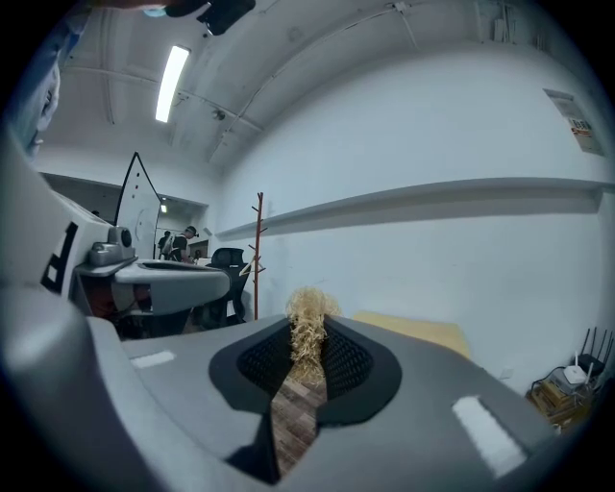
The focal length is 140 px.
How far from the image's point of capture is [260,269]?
48.99 inches

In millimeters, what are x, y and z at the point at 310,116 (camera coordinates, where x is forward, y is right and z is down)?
(1156, 23, -1241)

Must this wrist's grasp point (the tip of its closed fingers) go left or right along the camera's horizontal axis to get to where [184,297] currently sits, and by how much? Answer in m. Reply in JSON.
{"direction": "left", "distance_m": 0.084}

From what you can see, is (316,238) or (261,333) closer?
(261,333)

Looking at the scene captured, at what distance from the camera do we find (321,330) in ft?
0.299

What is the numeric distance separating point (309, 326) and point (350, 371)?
0.039 meters

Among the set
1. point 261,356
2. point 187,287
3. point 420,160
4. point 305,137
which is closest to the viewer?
point 261,356

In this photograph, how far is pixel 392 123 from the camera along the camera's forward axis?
682 mm

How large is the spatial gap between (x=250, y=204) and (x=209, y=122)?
1.721 metres

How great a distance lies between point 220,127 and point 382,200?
2.710 meters

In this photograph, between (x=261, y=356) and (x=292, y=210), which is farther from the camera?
(x=292, y=210)

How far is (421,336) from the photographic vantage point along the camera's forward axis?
500 mm

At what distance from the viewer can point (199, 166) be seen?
7.618 feet

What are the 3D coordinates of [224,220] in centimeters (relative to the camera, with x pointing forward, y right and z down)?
(221.1, -140.6, -37.9)

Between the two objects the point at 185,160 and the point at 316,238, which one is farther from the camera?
the point at 185,160

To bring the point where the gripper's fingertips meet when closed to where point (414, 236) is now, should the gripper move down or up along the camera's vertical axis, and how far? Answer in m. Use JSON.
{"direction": "up", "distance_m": 0.090}

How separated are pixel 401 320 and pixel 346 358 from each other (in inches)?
35.17

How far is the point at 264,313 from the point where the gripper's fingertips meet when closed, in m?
1.691

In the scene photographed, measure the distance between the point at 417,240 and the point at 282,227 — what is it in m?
1.170

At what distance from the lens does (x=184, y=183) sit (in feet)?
7.014

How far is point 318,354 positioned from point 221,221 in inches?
107.67

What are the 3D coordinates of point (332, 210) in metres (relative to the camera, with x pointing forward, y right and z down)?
(1.099, 0.189, -0.250)

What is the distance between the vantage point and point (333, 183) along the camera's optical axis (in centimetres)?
94.0

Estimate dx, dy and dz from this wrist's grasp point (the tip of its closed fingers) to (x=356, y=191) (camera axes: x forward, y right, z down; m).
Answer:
(0.722, 0.301, -0.366)

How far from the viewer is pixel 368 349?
0.057 metres

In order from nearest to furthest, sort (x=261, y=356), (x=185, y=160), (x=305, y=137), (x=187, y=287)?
(x=261, y=356) → (x=187, y=287) → (x=305, y=137) → (x=185, y=160)

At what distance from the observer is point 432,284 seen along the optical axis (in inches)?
25.30
